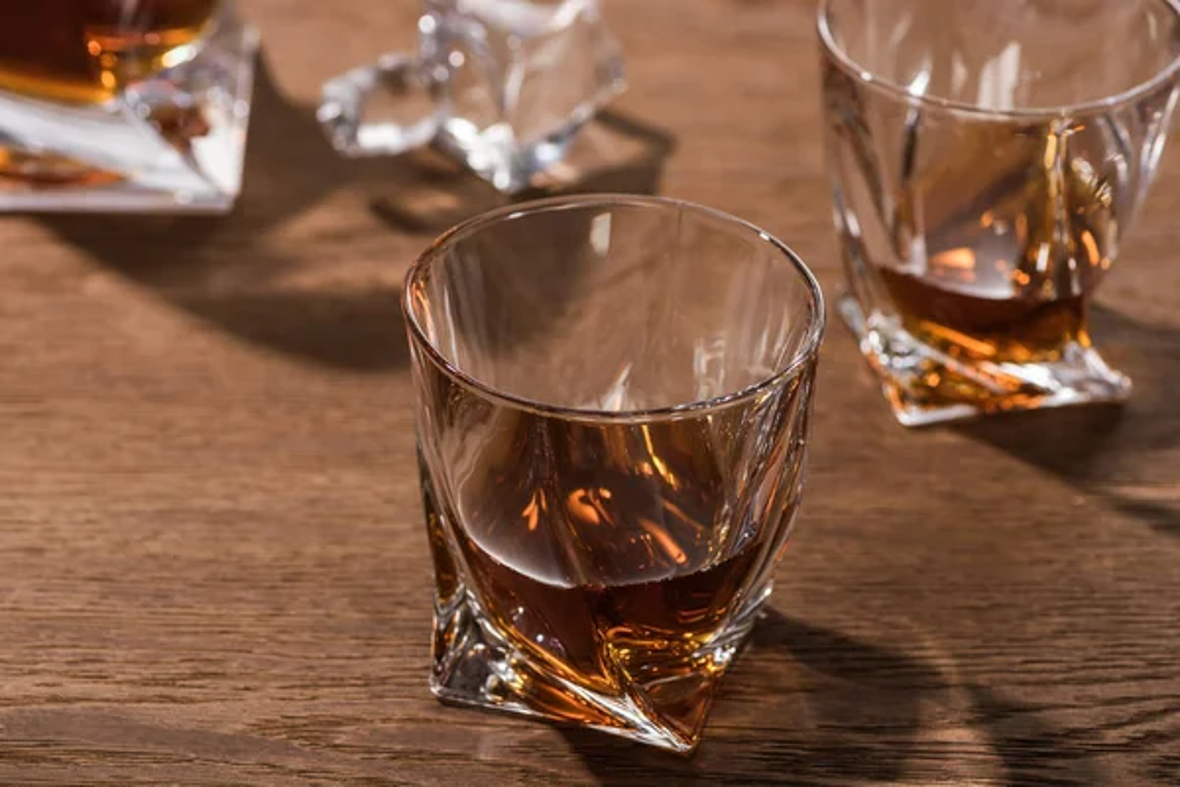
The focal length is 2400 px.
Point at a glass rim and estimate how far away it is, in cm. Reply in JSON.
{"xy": [614, 414], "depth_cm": 48.2}
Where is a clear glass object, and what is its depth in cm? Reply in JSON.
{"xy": [606, 453], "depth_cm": 50.3}
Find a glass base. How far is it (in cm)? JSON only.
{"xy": [565, 697], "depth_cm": 52.8}
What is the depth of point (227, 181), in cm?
74.5
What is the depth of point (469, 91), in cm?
78.6
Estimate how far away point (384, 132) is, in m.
0.770
